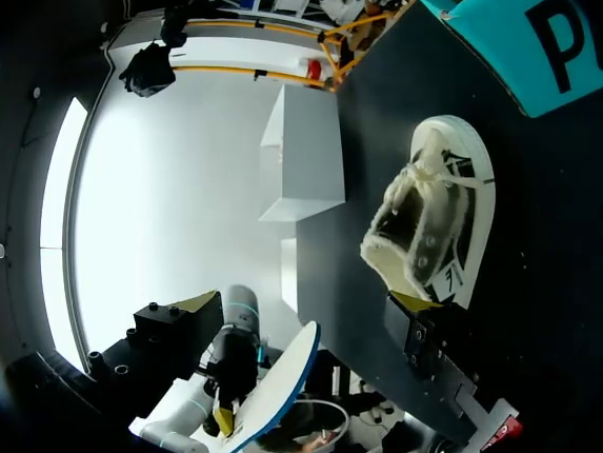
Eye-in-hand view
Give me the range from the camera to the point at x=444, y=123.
167mm

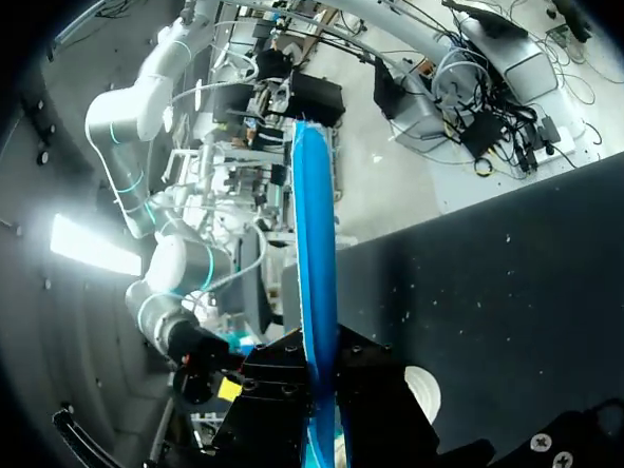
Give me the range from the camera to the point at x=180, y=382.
211mm

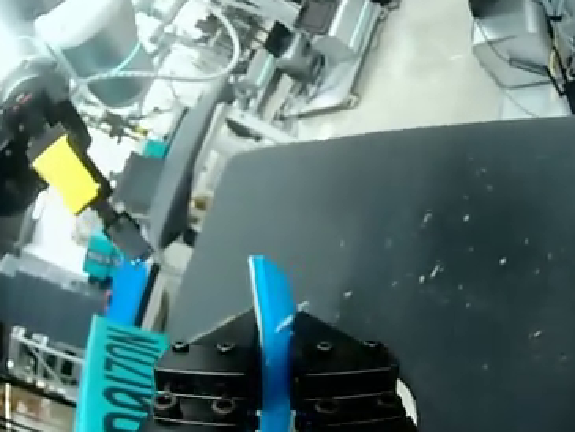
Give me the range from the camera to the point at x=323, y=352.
86mm

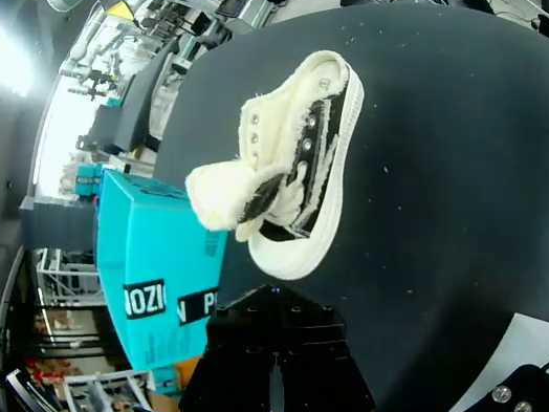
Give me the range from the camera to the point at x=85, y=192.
1294mm

